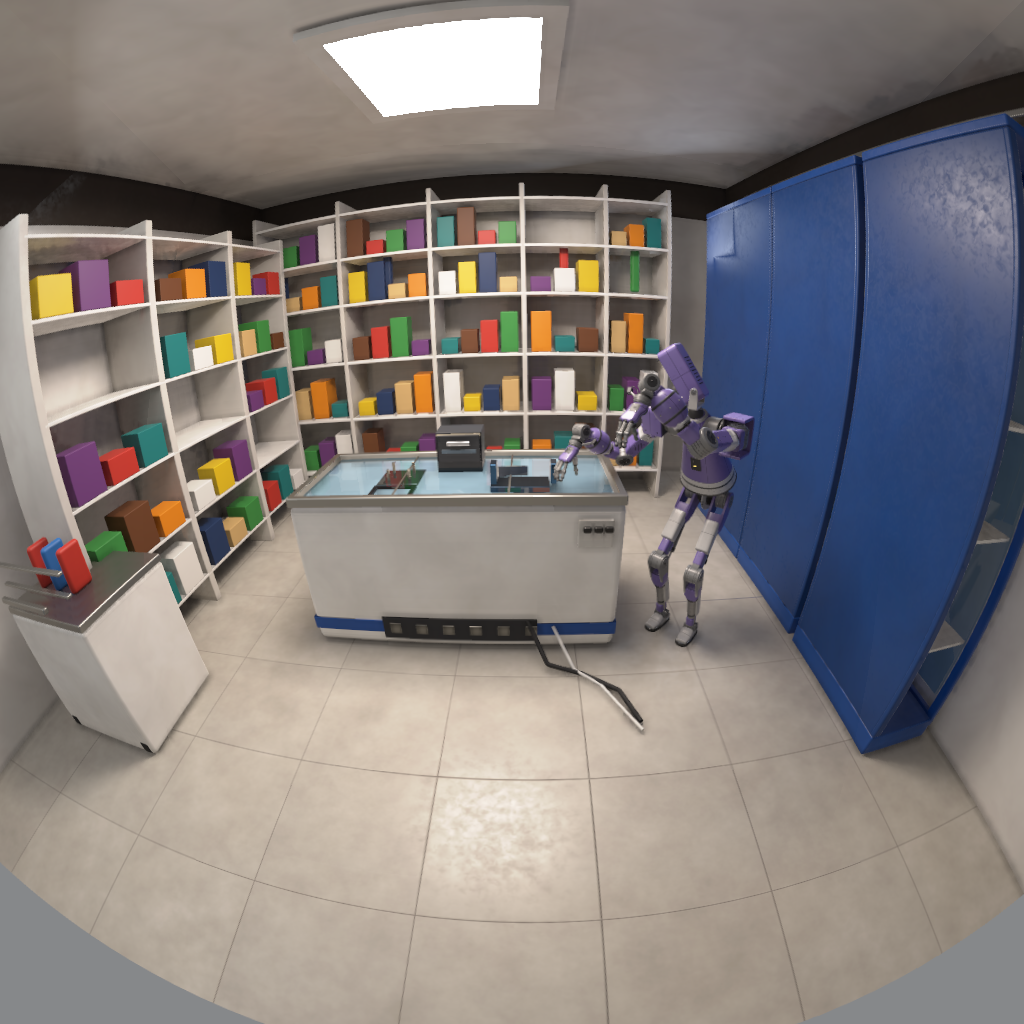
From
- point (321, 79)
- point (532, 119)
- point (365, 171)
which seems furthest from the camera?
point (365, 171)

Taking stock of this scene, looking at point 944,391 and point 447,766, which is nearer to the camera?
point 944,391

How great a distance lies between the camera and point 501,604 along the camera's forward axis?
227.0cm

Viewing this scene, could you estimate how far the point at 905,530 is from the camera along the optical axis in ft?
4.548

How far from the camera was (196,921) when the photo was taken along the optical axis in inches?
35.57

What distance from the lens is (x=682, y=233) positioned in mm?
3750

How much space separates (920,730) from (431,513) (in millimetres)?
2584

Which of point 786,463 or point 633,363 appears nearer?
point 786,463

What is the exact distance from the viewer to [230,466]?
113.62 inches

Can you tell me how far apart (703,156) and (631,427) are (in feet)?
9.789

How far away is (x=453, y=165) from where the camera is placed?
3272 millimetres

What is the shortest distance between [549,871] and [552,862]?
0.038 m

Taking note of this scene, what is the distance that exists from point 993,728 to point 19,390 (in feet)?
14.589

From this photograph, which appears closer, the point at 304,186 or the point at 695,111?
the point at 695,111

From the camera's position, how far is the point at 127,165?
1678 millimetres

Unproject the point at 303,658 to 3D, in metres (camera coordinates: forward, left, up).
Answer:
(2.263, 1.117, -0.785)

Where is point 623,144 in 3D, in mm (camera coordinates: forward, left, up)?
(2711, -840, 2768)

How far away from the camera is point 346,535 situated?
2.138 m

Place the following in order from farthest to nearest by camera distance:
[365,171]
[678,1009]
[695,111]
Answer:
[365,171] → [695,111] → [678,1009]

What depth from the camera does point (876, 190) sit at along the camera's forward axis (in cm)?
120.9

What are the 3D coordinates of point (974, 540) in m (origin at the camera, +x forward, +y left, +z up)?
(1.028, -1.552, -0.096)

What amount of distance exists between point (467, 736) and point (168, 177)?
4.103 m

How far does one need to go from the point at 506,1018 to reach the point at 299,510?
220.7 centimetres
